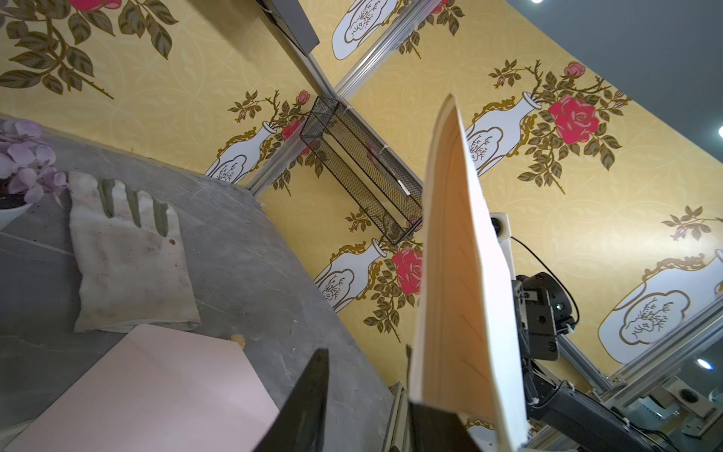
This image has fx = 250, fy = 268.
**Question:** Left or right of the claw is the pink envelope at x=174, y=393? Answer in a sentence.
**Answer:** Relative to the end effector, the pink envelope falls on the left.

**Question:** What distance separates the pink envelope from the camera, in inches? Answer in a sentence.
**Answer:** In camera coordinates, the pink envelope has a depth of 11.1 inches.

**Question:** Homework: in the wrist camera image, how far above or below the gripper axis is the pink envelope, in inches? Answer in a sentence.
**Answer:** The up/down offset of the pink envelope from the tool axis, in the gripper's own frame, is 7.9 inches down.

